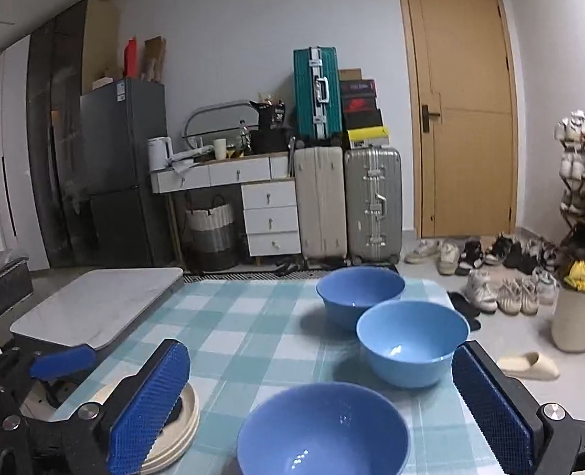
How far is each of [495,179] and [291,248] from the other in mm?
1747

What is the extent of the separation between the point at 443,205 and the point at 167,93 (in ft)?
7.972

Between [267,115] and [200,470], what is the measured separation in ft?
6.323

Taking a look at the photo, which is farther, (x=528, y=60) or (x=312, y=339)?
(x=528, y=60)

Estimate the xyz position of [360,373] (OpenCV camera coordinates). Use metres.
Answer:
(0.105, 0.215, 0.472)

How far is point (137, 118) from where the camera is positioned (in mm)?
1981

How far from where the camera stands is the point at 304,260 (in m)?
2.114

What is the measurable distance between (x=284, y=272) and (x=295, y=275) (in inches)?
3.04

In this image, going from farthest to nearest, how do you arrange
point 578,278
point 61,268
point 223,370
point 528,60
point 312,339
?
point 61,268 → point 528,60 → point 578,278 → point 312,339 → point 223,370

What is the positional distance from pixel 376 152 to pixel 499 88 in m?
1.352

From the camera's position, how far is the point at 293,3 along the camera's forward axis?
2036mm

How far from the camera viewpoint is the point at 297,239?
2.077 meters

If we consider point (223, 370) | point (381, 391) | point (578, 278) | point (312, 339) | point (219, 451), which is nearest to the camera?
point (219, 451)

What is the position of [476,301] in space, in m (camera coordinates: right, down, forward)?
(0.888, 0.306, 1.357)

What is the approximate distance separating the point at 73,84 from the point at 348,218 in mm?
2417

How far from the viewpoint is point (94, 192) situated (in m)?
2.110

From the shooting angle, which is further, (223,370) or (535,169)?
(535,169)

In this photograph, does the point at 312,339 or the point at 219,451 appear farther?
the point at 312,339

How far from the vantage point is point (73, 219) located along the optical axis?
7.489 feet

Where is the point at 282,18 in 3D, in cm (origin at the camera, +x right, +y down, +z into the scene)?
(-11.9, -170.2, 208.5)

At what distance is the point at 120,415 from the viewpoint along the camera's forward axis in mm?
69

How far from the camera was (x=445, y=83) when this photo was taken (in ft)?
6.806

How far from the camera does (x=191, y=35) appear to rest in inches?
86.31
